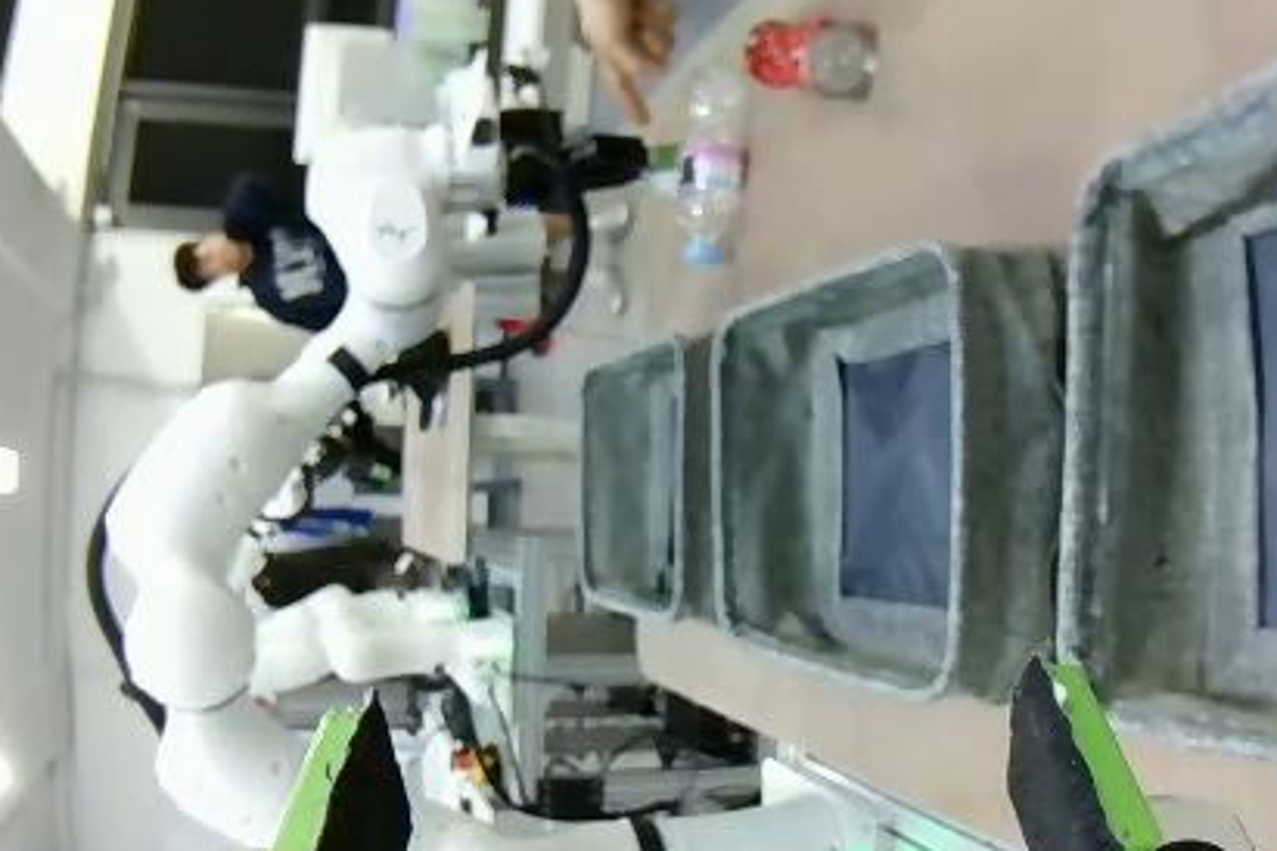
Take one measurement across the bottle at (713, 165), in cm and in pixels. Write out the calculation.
Physical size ≈ 17.0 cm
Edge pixels: (704, 263), (723, 69)
Size in pixels = √((723 - 704)² + (263 - 69)²) = 195 px
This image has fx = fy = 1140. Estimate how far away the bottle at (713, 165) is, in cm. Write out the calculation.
Distance from the camera = focal length × physical size / size in pixels = 1140 × 17.0 / 195 = 99.4 cm
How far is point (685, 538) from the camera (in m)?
0.830
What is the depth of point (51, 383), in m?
5.132
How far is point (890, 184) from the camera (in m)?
0.721
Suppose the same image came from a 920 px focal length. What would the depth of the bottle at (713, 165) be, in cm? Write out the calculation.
Distance from the camera = focal length × physical size / size in pixels = 920 × 17.0 / 195 = 80.2 cm
